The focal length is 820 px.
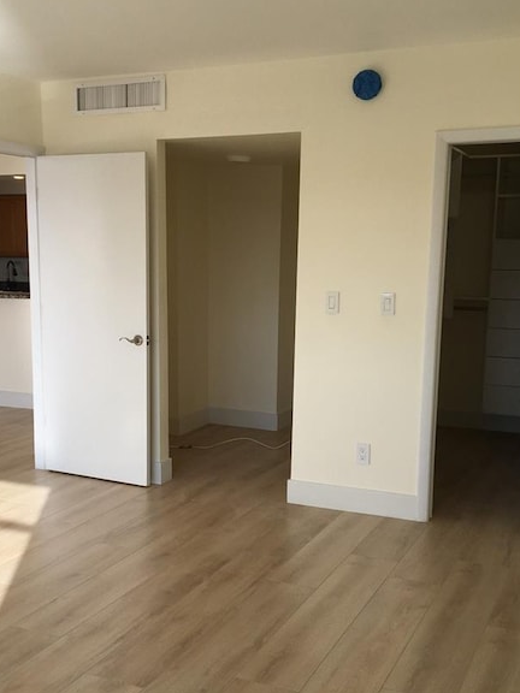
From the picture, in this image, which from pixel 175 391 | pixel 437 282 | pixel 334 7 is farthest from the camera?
pixel 175 391

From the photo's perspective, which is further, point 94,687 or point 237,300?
point 237,300

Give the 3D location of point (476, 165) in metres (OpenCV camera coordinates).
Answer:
(1.76, -1.47, 6.88)

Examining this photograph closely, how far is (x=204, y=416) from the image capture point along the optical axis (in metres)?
6.93

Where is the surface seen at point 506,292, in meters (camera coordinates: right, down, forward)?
(2.00, -0.43, 6.79)

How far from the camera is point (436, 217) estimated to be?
14.1 feet

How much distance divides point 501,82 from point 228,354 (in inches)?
134

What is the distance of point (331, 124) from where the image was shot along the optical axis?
4486 mm

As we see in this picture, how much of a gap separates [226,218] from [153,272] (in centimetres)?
194

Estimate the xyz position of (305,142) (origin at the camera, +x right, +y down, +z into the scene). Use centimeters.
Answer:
(24, -110, 454)

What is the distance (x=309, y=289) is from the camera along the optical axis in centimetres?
463

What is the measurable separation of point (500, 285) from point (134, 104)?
3424 millimetres

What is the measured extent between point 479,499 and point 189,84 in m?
2.97

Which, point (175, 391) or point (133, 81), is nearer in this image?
point (133, 81)

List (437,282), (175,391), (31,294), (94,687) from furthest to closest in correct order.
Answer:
(175,391) → (31,294) → (437,282) → (94,687)

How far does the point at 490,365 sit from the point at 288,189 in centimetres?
222

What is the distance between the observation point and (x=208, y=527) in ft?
14.3

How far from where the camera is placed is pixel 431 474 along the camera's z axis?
14.9 ft

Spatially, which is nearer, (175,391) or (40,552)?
(40,552)

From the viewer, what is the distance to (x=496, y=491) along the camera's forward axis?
5.09 m

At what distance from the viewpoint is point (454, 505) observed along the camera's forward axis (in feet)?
15.7

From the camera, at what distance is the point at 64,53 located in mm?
4368

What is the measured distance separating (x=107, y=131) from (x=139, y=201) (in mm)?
571
